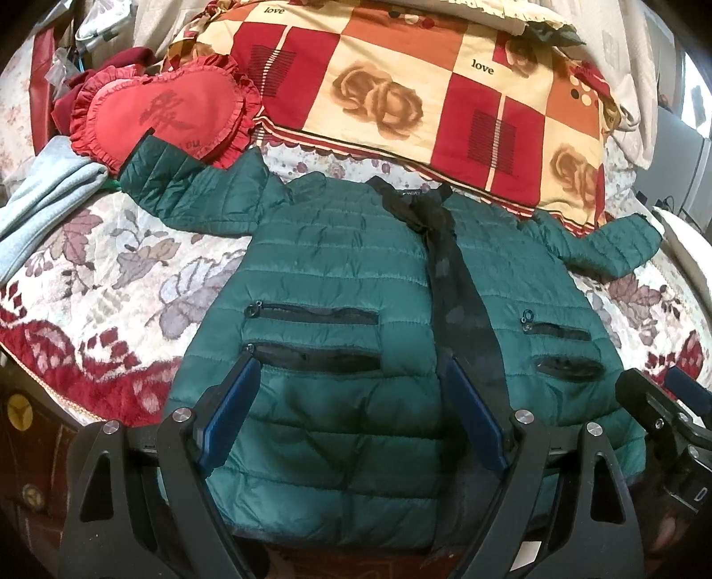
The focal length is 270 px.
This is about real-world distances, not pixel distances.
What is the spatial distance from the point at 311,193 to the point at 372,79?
0.319 metres

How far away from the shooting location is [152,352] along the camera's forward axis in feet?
0.743

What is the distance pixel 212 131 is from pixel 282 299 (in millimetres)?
456

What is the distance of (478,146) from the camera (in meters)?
0.497

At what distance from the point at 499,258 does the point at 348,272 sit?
20.5 centimetres

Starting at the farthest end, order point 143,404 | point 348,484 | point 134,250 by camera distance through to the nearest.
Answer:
point 134,250, point 143,404, point 348,484

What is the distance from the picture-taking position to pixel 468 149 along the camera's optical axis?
0.499m

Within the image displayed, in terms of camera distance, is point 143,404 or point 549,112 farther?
point 549,112

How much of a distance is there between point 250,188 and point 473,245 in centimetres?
32.3

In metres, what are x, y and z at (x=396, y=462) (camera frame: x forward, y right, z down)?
(0.155, 0.029, 0.112)

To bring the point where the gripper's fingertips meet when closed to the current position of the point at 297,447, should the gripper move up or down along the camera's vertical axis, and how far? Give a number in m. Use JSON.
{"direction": "down", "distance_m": 0.071}

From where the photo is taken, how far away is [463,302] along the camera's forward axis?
0.826 feet

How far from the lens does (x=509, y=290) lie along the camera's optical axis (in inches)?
10.65

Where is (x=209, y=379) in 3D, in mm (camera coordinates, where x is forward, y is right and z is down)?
(186, -111, 68)

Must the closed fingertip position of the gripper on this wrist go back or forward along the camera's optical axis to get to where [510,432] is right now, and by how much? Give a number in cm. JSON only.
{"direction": "back", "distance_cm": 6.6}

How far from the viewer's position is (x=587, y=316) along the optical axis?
253 millimetres

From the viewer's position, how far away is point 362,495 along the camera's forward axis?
0.146m

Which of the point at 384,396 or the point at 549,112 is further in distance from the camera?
the point at 549,112

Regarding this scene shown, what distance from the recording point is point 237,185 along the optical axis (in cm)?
35.9

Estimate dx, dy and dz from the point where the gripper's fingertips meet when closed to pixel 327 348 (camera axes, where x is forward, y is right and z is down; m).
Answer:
(0.083, -0.019, 0.009)

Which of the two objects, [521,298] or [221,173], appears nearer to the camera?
[521,298]

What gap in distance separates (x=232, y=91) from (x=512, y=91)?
0.658 meters

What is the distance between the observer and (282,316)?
0.233 metres

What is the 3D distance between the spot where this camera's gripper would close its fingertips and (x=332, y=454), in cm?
8.1

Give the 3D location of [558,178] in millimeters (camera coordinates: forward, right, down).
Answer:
(489, 505, -278)

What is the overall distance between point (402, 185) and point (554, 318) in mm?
402

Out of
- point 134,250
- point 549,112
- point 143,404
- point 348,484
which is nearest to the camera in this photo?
point 348,484
